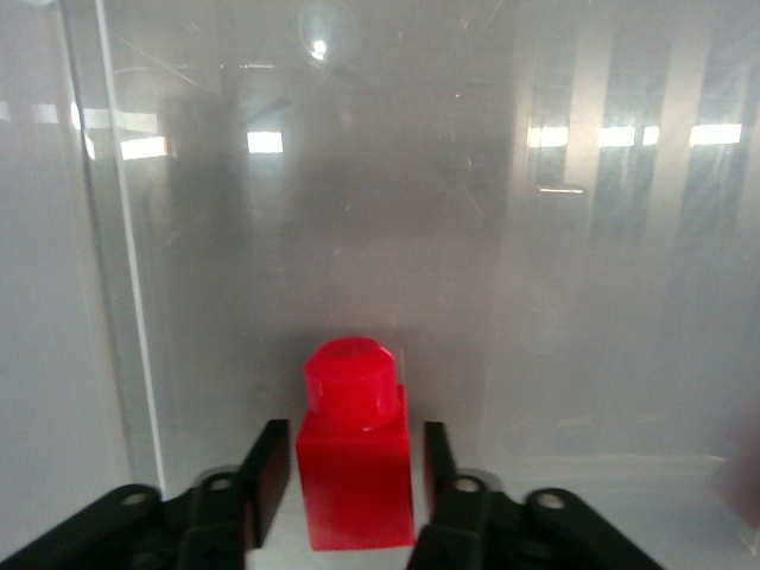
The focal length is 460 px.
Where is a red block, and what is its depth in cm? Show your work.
Pixel: (354, 481)
Edge pixels: (296, 447), (409, 441)
Size in the image = sqrt((409 - 296)**2 + (447 - 441)**2) = 113 px
Physical size ~ 3.1 cm
Distance from the camera = focal length * physical size / size in the image = 460 * 3.1 / 113 = 12.6 cm
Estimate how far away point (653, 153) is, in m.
0.134
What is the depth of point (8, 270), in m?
0.148
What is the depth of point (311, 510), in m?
0.129
